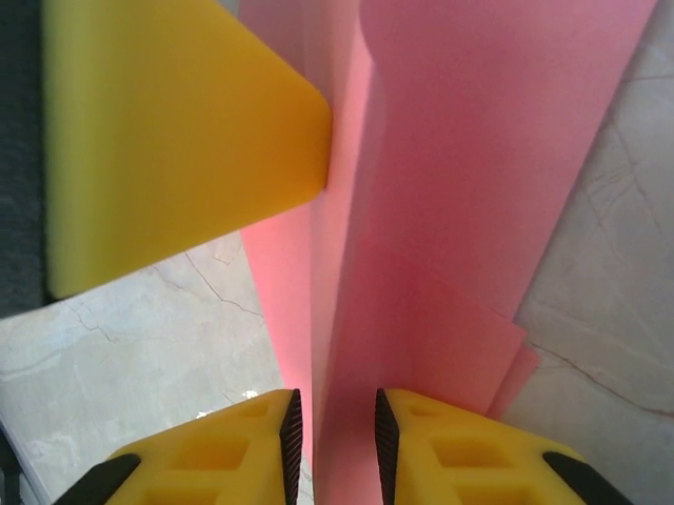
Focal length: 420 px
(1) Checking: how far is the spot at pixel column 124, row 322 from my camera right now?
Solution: Approx. 6.8 inches.
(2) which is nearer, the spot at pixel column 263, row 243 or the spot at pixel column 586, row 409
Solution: The spot at pixel column 586, row 409.
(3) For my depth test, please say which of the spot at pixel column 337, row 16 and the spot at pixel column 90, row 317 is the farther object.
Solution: The spot at pixel column 90, row 317.
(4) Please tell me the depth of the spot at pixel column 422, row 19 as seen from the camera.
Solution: Approx. 2.9 inches.
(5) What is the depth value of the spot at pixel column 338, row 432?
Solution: Approx. 3.7 inches.
